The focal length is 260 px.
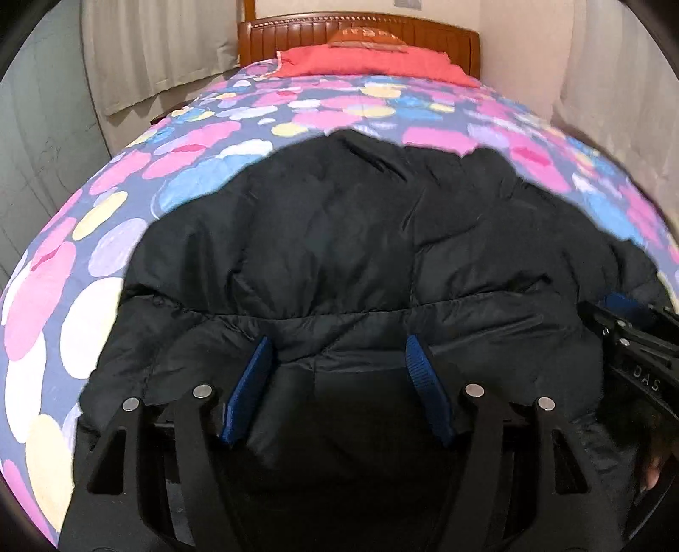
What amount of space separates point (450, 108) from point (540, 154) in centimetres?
24.0

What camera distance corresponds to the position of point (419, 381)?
91 millimetres

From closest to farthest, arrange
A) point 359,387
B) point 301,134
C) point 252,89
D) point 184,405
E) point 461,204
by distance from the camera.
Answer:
1. point 184,405
2. point 359,387
3. point 461,204
4. point 301,134
5. point 252,89

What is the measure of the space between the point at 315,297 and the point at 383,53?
1.255 meters

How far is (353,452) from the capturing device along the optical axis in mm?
78

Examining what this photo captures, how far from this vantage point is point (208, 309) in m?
0.120

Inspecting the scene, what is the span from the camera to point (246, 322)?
0.118m

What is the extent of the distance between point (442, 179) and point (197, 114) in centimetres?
66.7

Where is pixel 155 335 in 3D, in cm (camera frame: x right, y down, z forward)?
(-9.2, 3.0, 10.4)

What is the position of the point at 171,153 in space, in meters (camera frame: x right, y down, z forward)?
(-0.289, -0.207, 0.346)

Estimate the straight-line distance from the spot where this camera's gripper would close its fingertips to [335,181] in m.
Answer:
0.109

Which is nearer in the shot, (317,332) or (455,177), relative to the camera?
(317,332)

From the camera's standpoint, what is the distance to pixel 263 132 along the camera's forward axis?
362mm

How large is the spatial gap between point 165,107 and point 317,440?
2.107m

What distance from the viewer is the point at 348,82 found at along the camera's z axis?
692mm

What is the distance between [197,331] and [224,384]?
0.048m

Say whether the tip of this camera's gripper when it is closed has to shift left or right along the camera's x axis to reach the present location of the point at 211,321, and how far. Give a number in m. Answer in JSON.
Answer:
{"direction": "left", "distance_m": 0.063}

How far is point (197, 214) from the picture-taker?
0.138 meters

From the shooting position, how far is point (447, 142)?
0.329m

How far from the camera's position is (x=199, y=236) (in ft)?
0.425

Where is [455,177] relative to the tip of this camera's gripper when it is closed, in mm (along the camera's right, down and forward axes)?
(106, -124, 82)

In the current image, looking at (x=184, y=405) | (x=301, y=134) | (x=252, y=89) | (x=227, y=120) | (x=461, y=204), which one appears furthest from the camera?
(x=252, y=89)

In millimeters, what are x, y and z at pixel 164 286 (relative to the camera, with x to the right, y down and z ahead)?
(-93, 6, 116)

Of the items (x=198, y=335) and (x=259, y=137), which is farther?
(x=259, y=137)

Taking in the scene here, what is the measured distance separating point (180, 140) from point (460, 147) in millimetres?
496

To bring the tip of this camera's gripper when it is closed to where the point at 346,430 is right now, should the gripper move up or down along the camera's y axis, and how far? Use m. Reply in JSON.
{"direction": "down", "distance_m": 0.024}

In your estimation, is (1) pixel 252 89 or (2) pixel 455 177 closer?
(2) pixel 455 177
